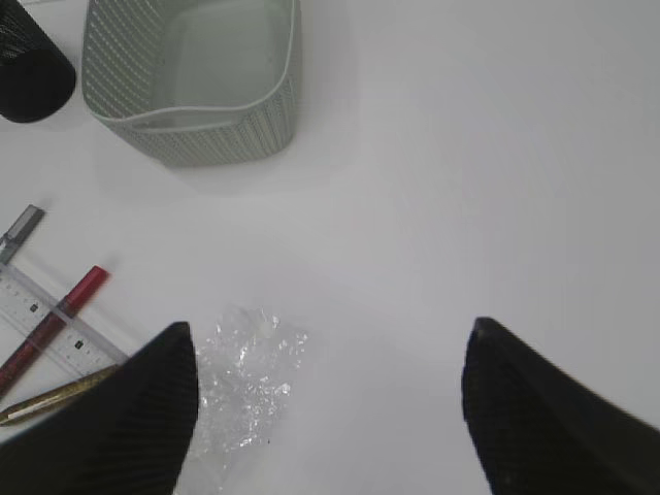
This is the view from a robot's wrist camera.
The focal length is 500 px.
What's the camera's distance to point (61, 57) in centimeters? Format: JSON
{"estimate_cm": 46.5}
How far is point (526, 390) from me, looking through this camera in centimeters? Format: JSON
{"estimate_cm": 8.7}
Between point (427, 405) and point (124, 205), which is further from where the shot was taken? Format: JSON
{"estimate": "point (124, 205)"}
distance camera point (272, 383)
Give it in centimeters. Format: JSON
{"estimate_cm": 35.9}
